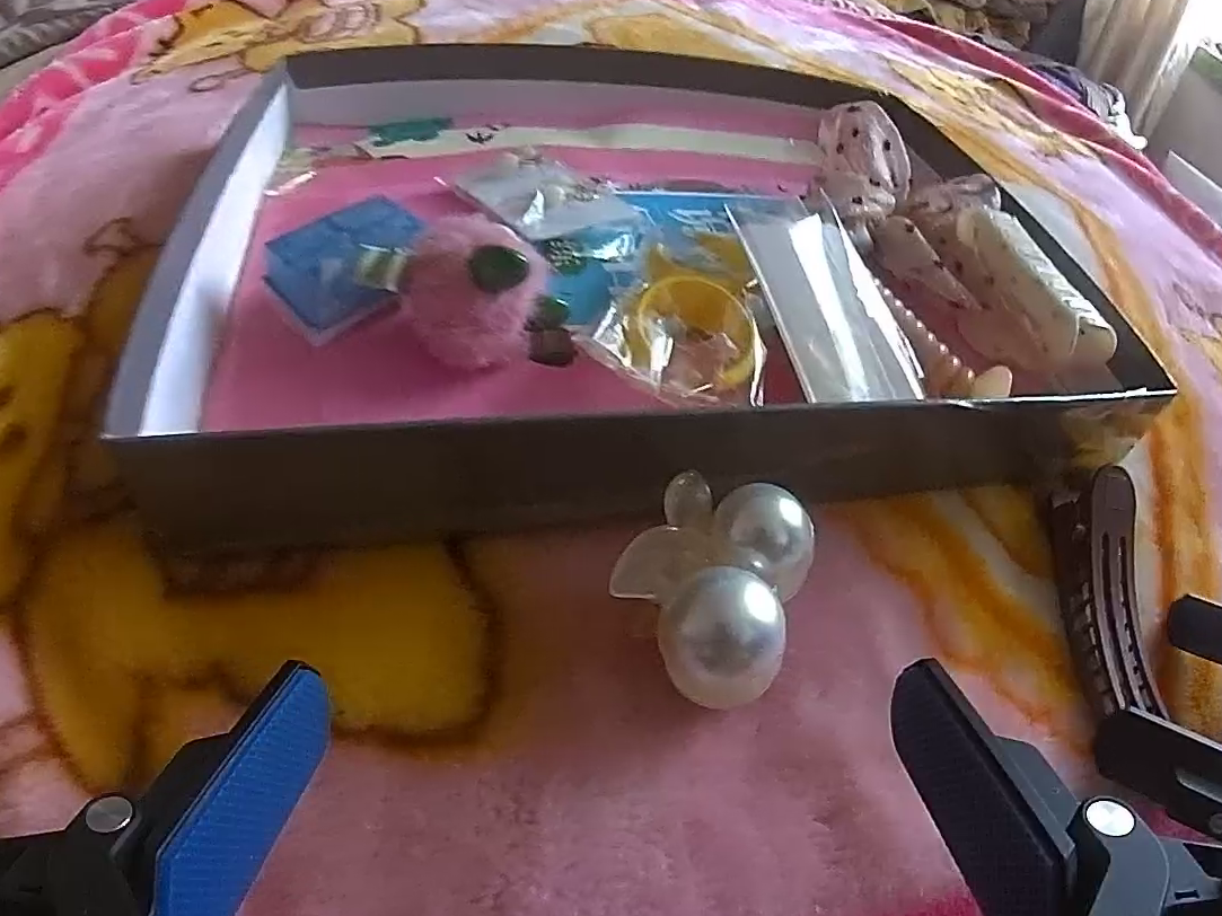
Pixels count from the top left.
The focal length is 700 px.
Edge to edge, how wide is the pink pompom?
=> Somewhere near 1.3 inches.
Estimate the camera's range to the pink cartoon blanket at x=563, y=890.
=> About 4.5 inches.
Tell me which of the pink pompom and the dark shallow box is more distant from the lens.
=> The pink pompom sits farther back.
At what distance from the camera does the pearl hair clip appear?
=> Depth: 4.9 inches.
